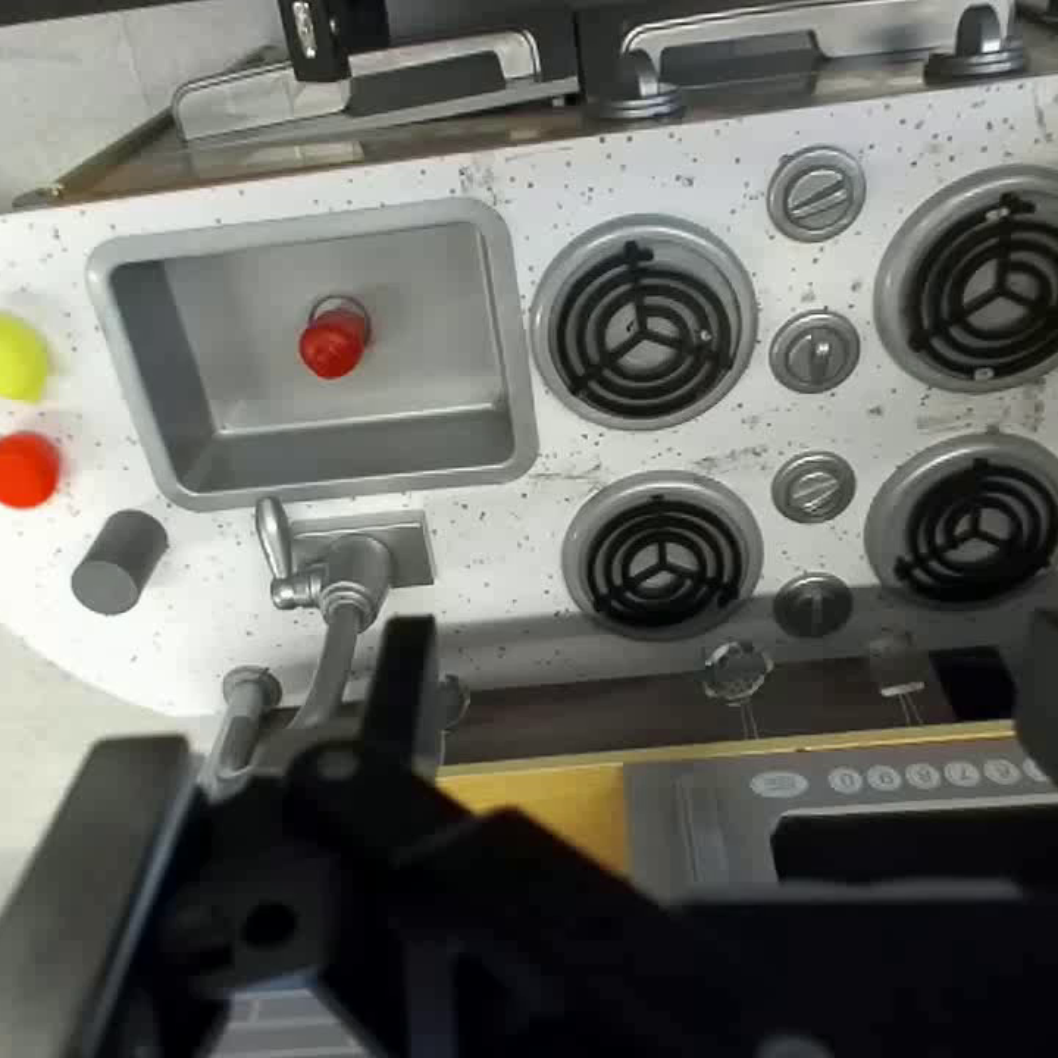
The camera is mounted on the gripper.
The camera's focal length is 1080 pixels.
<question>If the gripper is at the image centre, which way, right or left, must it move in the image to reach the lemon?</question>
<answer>Left.</answer>
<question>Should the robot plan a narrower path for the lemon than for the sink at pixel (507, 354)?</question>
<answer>Yes.</answer>
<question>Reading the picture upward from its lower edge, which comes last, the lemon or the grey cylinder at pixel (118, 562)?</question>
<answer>The lemon.</answer>
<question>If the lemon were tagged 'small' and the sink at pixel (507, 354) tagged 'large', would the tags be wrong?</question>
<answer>No.</answer>
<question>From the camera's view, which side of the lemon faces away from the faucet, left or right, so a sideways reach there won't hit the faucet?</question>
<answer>Left.</answer>
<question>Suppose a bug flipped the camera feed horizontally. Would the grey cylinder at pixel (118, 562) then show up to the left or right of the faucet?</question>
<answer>Right.</answer>
